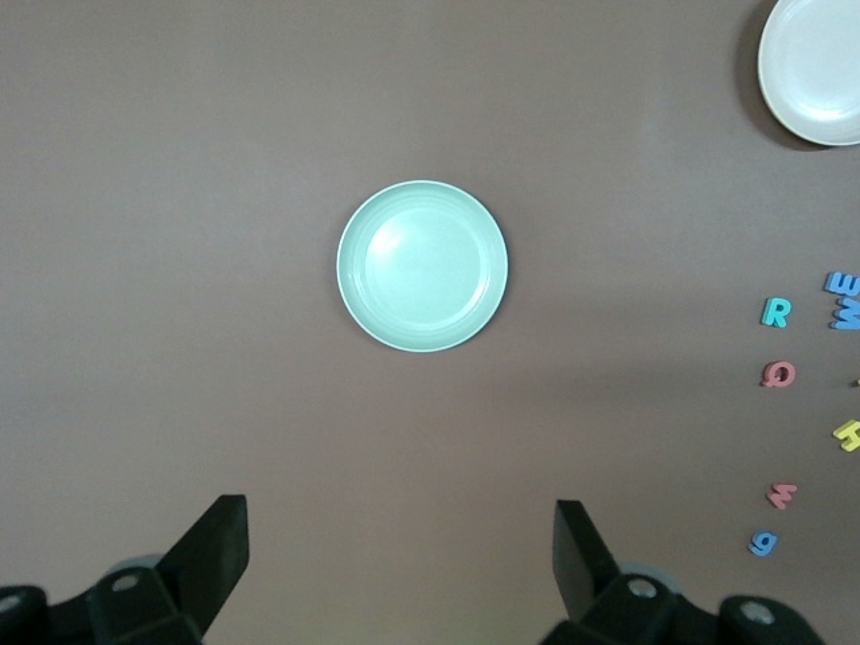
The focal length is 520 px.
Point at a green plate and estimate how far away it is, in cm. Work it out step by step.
Location: (422, 255)
Edge pixels: (422, 180), (422, 351)
Size in pixels = 351 - 180 = 171 px
Physical size ≈ 19.9 cm
Distance = focal length × physical size / size in pixels = 520 × 19.9 / 171 = 60.5 cm
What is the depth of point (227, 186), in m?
0.620
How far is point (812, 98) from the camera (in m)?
0.596
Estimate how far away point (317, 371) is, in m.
0.652
